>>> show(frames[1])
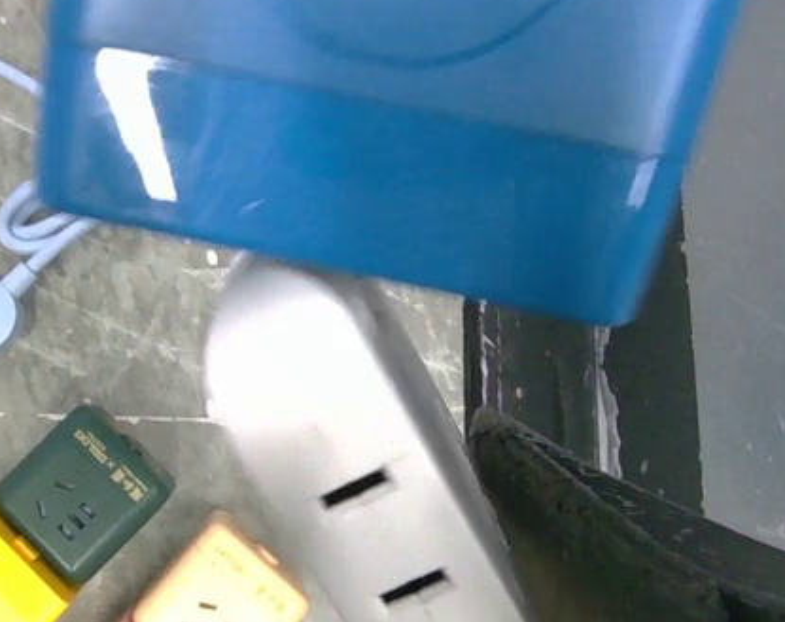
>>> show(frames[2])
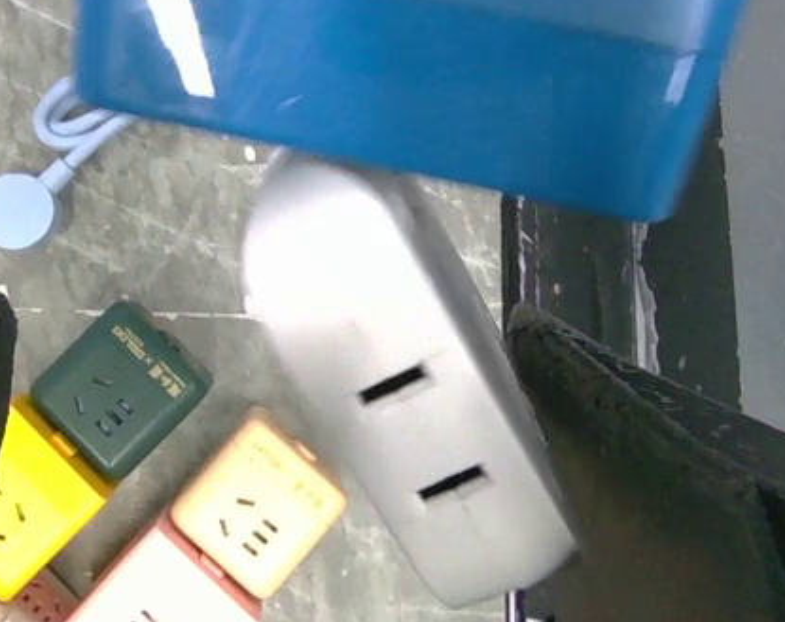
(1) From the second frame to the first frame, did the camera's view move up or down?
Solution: Up
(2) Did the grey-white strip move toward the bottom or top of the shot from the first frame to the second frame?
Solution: Top
